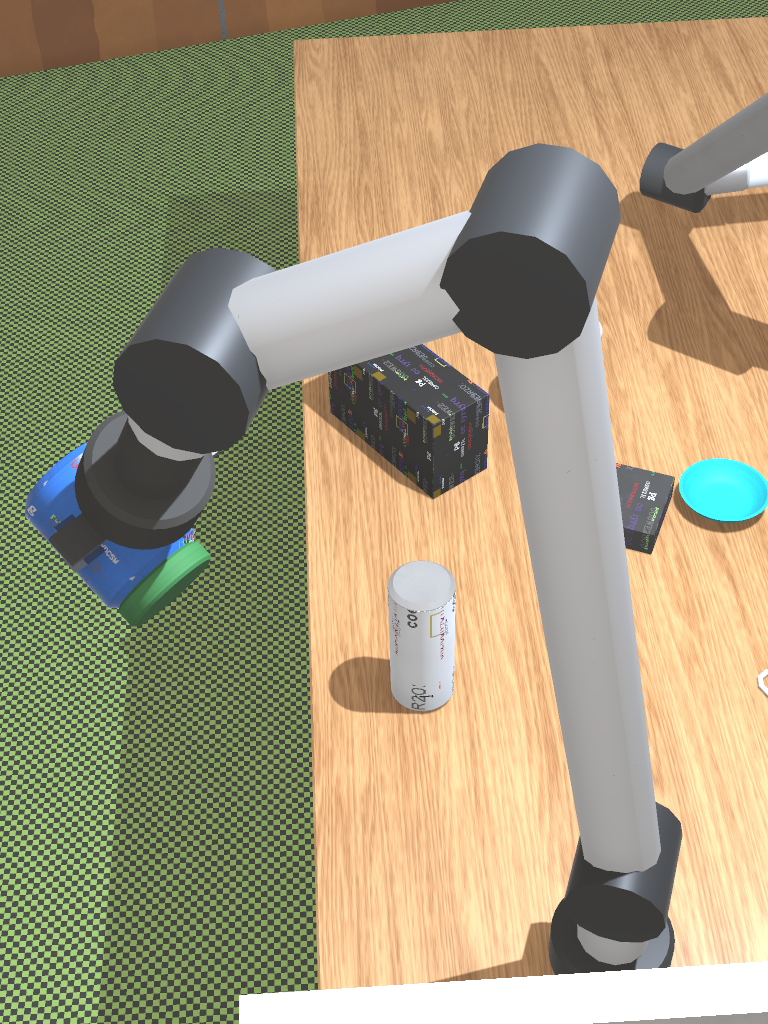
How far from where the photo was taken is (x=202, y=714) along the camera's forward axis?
6.974 feet

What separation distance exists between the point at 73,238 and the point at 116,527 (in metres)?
2.327

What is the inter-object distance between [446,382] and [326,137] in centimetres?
62.5

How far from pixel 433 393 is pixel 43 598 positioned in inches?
44.50

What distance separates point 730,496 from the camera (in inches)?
54.34

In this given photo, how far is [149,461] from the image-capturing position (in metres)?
0.748

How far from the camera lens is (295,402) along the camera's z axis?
8.575 ft

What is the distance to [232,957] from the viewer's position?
1852 millimetres

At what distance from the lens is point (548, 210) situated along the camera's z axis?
619mm

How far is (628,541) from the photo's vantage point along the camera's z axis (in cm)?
133.3

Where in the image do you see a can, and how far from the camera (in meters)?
[422, 634], 1.141 meters

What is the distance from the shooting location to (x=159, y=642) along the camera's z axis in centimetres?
222.4

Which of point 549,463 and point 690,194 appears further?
point 690,194

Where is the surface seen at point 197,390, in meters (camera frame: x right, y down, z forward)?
(-0.083, -0.054, 0.653)

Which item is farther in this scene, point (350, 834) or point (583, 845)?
point (350, 834)

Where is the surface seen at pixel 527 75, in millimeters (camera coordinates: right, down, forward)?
(193, -587, 1964)

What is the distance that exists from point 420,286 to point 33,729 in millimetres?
1618

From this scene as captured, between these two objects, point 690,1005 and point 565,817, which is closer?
point 690,1005
